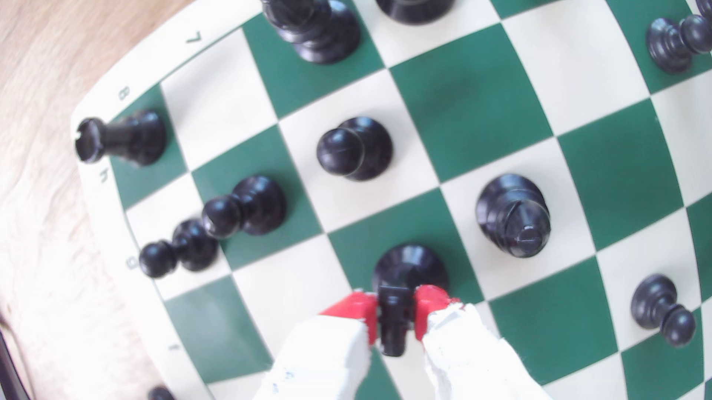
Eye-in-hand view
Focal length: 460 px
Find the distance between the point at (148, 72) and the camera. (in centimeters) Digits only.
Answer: 14.4
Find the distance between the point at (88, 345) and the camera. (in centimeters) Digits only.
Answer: 17.2
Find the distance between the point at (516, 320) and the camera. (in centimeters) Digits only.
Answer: 13.1
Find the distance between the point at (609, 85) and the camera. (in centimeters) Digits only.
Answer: 11.6
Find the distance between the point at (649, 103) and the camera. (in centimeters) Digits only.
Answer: 11.4
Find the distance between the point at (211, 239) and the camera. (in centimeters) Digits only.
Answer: 14.5
